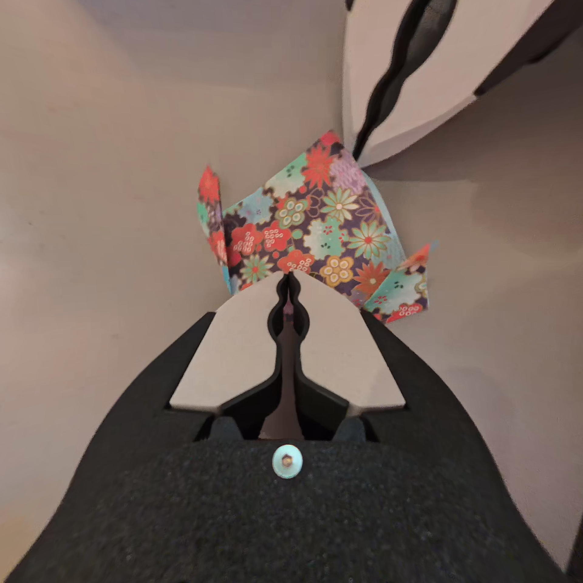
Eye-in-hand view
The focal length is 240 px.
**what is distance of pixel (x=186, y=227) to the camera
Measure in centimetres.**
Close to 16.4 cm.

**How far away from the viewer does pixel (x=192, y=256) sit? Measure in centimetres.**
It's roughly 16.2 cm from the lens.

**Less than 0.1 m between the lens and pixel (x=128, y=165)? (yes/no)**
No.

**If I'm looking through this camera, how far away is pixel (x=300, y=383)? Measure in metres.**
About 0.071 m.

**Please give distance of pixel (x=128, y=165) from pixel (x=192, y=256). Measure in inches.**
My estimate is 3.4 in.

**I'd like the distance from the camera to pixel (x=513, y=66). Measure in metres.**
It's roughly 0.082 m from the lens.

